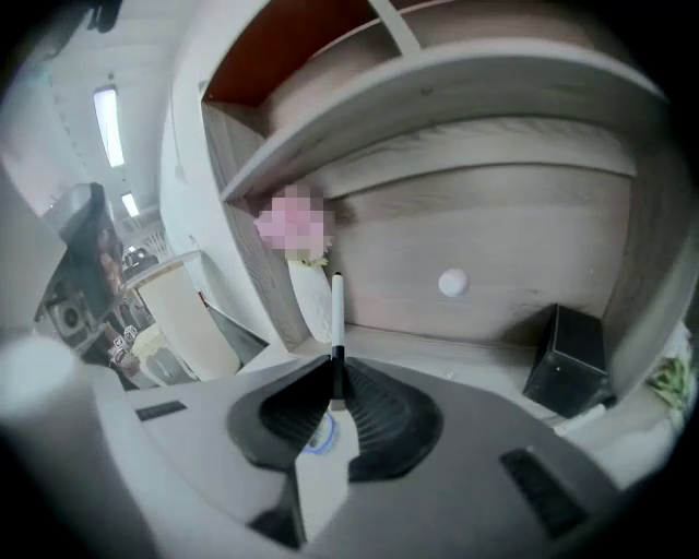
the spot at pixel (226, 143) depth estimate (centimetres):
21.0
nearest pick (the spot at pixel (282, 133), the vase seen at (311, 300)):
spot at pixel (282, 133)
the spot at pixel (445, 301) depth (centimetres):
25.3
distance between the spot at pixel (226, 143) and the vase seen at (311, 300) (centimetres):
33.5
